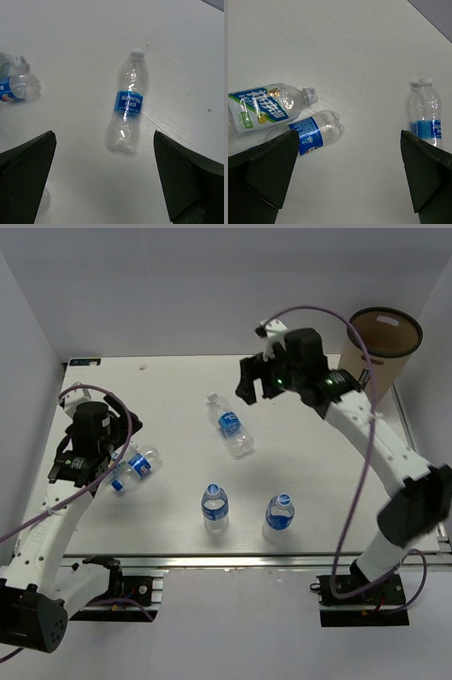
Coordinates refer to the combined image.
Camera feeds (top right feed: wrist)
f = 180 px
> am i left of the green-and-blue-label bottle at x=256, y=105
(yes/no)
No
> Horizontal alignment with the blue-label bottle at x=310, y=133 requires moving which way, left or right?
Left
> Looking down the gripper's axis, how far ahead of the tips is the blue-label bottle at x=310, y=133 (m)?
~0.080 m
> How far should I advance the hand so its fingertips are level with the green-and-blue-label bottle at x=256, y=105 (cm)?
~8.9 cm
